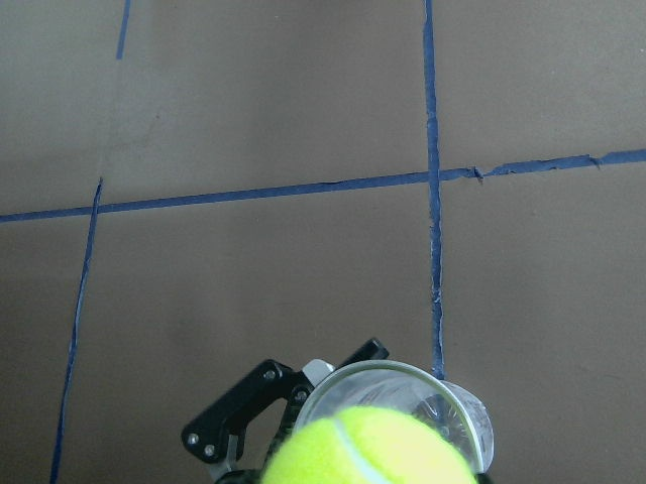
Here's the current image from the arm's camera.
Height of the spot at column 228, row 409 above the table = 21.8 centimetres
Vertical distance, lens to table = 40.6 centimetres
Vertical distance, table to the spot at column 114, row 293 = 0.0 centimetres
